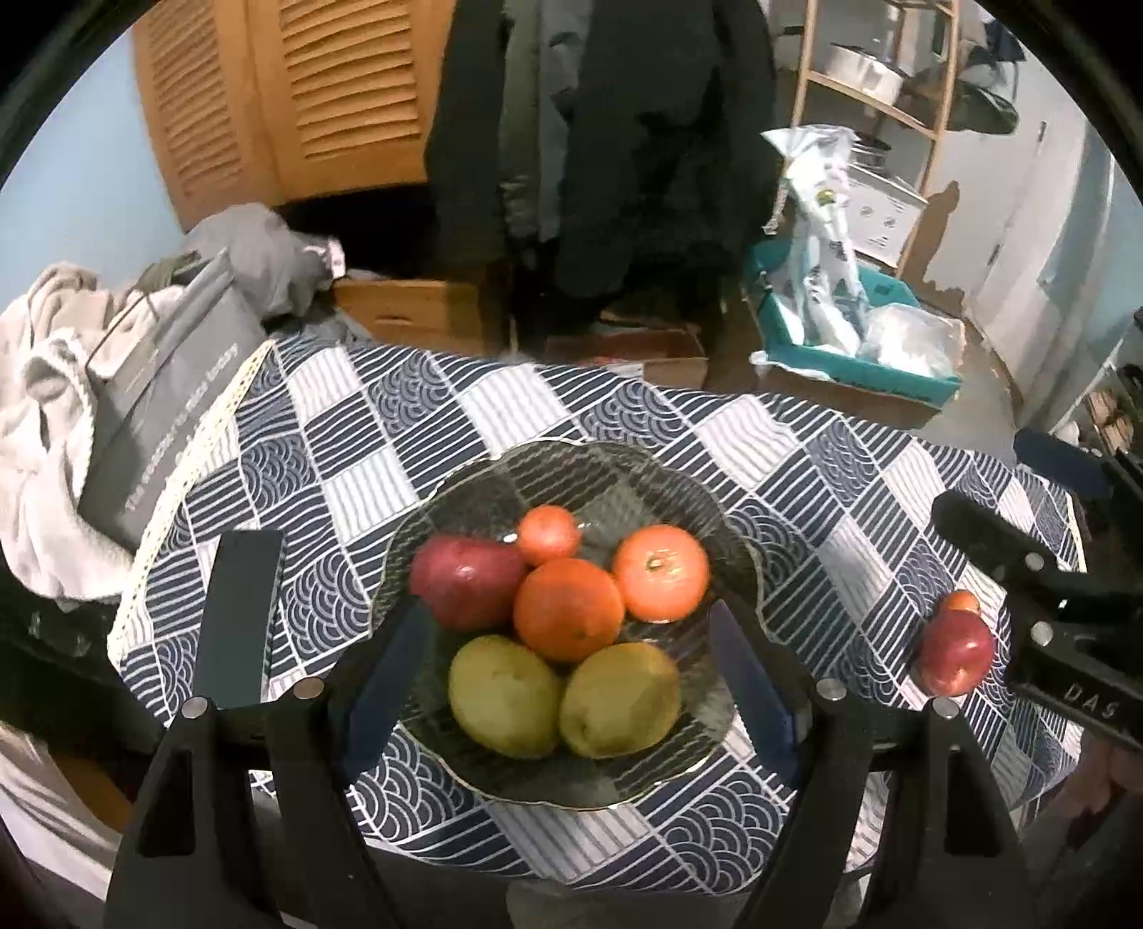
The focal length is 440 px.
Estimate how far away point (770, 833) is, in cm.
19.2
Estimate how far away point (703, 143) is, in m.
0.44
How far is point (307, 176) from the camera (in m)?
0.53
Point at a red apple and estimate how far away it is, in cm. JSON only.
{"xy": [466, 579], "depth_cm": 24.6}
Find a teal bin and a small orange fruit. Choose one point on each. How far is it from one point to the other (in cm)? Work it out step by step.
Teal bin: pixel (883, 288), depth ≈ 60.7 cm
Small orange fruit: pixel (569, 604), depth ≈ 24.2 cm
Offset across the image ≈ 73.4 cm
Depth offset = 60.7 - 24.2 = 36.5 cm
Distance = √(offset across the image² + depth offset²) = √(73.4² + 36.5²) = 82.0 cm
